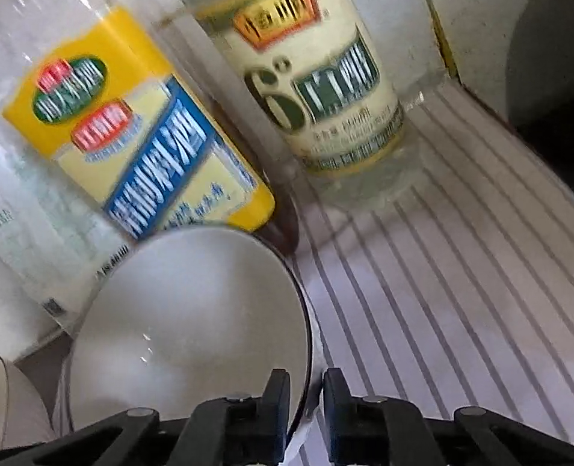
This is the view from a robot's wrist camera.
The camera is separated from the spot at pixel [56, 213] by 0.23 m.
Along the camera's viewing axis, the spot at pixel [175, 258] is 0.16 m out.
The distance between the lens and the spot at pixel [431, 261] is 0.20 m.
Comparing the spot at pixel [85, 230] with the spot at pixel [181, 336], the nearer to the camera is the spot at pixel [181, 336].
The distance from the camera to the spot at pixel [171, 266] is 0.16 m.
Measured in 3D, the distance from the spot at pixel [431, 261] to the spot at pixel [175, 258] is 0.11 m.
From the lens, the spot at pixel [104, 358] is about 0.15 m away.
